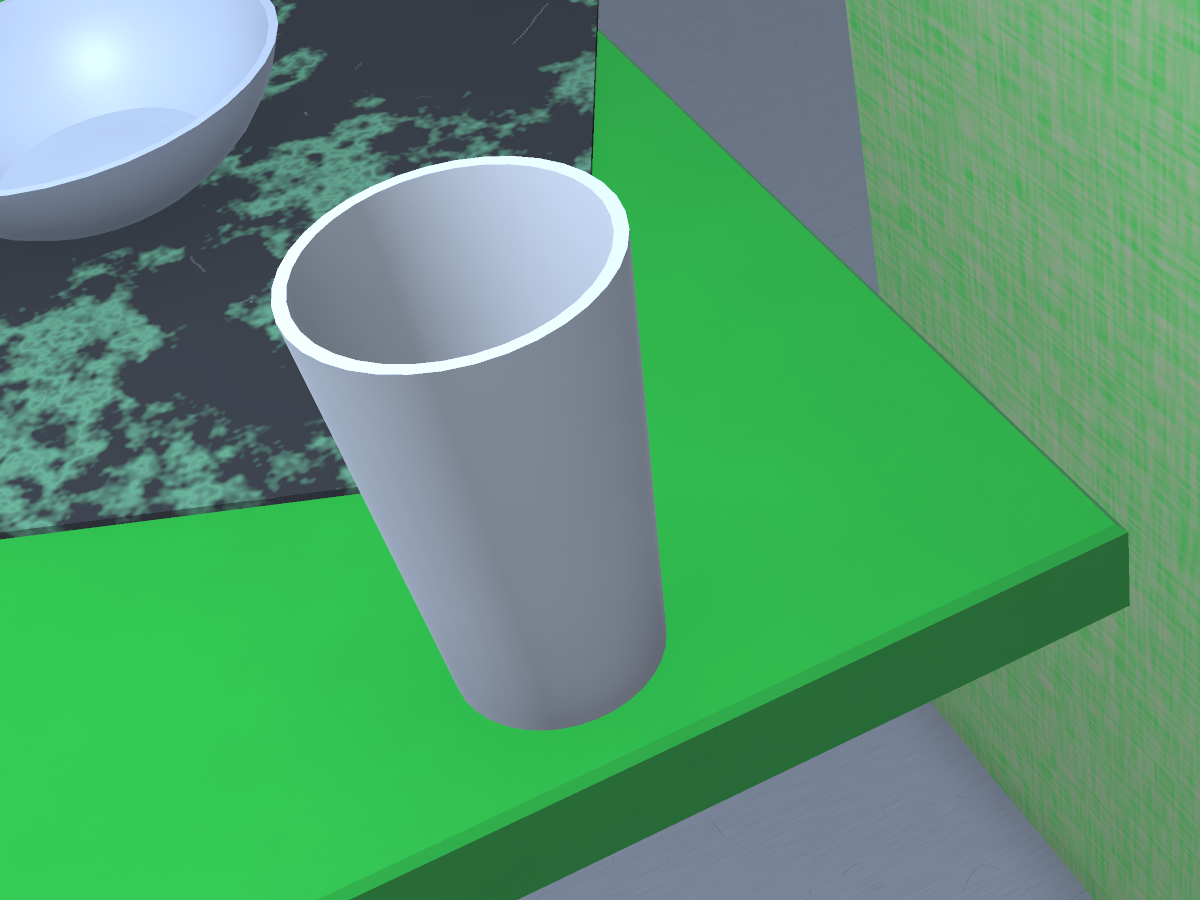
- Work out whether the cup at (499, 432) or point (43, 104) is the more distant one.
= point (43, 104)
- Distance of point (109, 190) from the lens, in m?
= 0.578
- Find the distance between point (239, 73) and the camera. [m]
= 0.648
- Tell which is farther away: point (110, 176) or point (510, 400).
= point (110, 176)
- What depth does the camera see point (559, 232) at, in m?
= 0.409
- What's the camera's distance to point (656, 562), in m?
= 0.429
